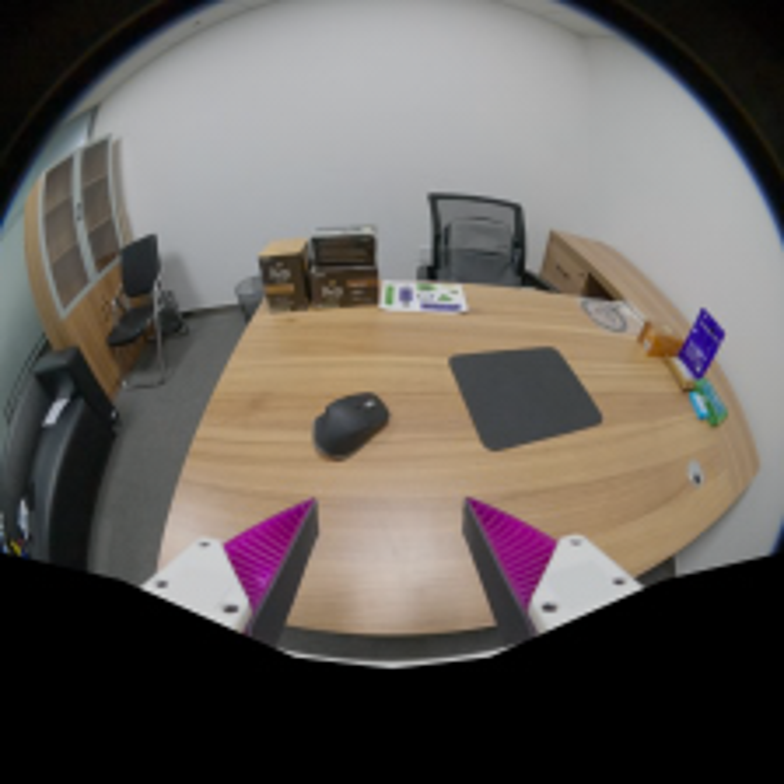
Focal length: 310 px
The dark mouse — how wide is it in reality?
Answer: Approx. 7.1 cm
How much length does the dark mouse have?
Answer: Approx. 10.9 cm
